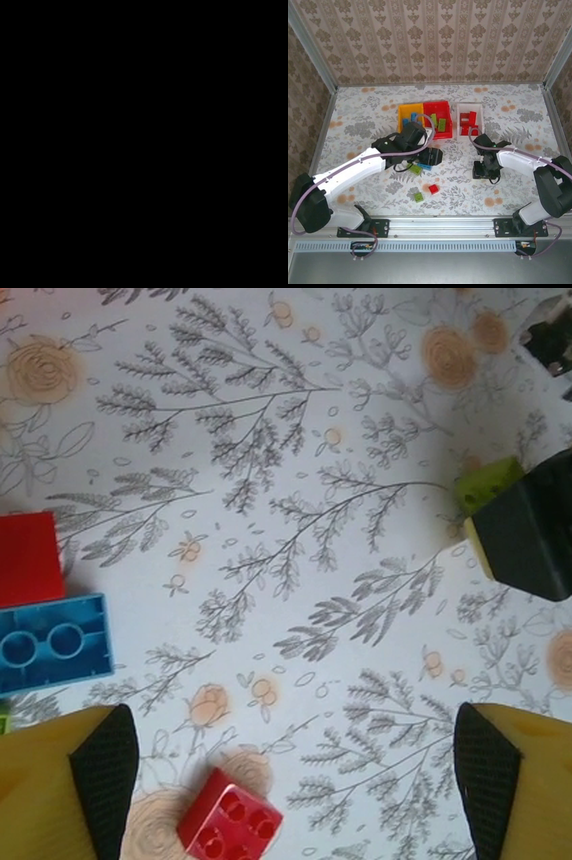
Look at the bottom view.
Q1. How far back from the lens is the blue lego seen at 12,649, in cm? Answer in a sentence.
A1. The distance between the lens and the blue lego seen at 12,649 is 19.1 centimeters.

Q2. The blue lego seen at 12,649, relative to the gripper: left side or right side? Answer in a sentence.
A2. To line up with the blue lego seen at 12,649, the gripper must shift left.

